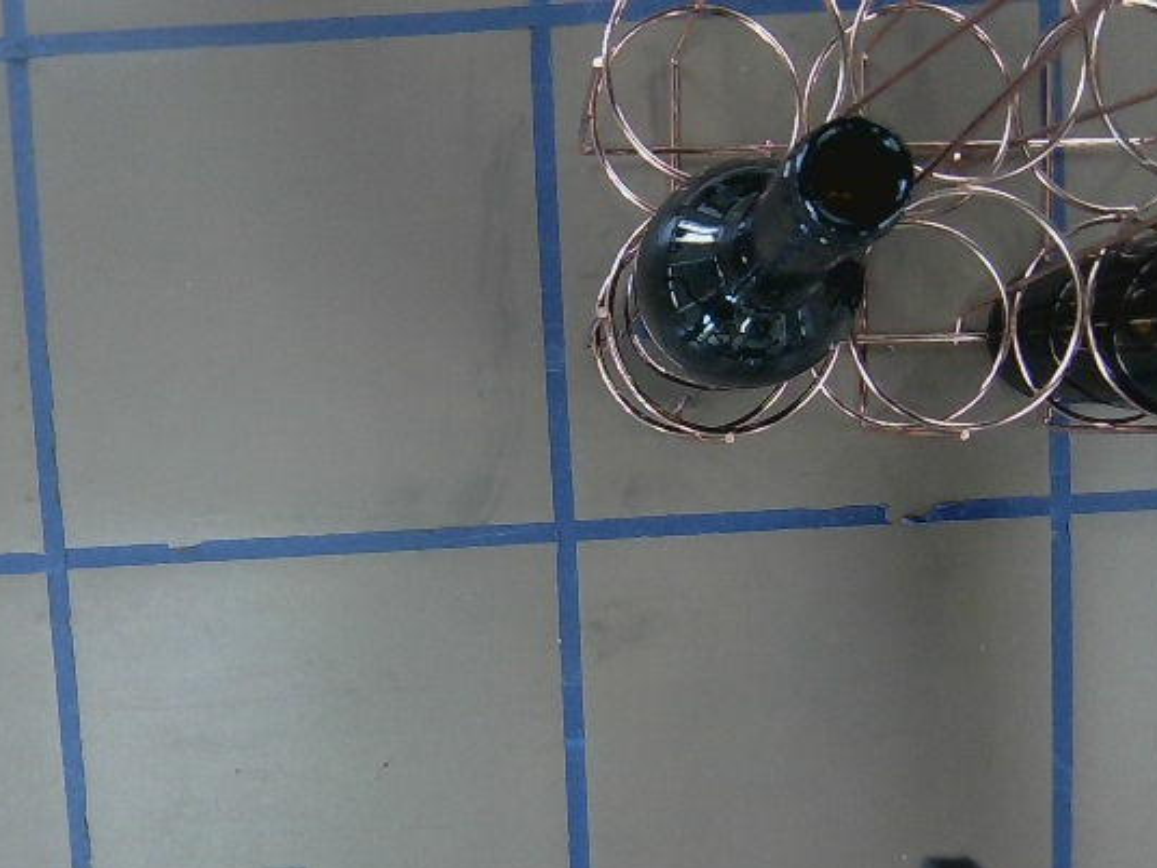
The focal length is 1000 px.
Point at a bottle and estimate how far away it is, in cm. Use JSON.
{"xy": [747, 268], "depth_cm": 27.6}
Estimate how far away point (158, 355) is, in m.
0.469
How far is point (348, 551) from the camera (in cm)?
47.7
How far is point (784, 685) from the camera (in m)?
0.483
